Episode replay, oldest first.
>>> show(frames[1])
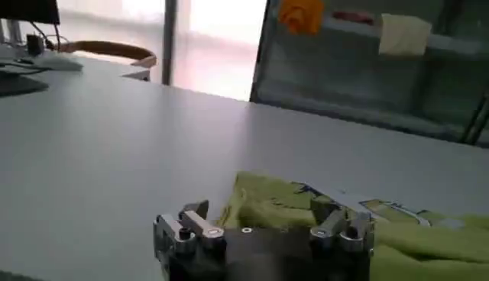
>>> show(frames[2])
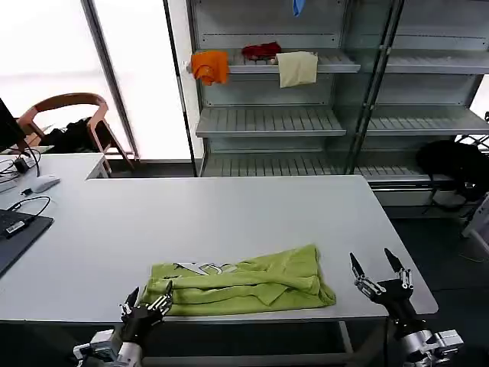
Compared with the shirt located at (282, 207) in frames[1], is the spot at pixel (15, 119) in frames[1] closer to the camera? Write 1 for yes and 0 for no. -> 0
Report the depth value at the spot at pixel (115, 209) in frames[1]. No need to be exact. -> 0.23 m
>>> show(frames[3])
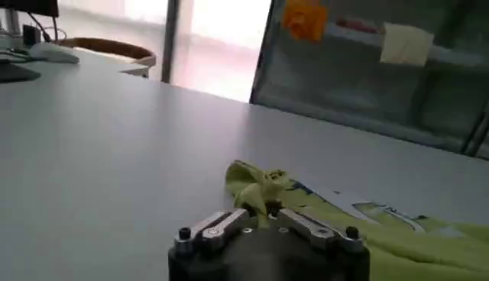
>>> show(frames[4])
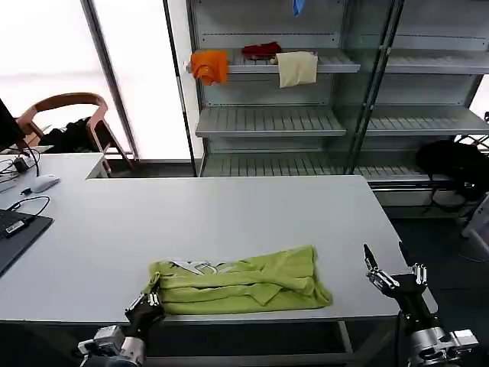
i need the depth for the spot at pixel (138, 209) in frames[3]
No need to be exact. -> 0.21 m
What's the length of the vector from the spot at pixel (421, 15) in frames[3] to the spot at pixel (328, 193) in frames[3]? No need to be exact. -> 1.53 m
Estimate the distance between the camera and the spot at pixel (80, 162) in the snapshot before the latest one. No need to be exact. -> 0.25 m
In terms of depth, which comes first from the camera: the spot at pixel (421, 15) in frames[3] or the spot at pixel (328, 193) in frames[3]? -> the spot at pixel (328, 193) in frames[3]
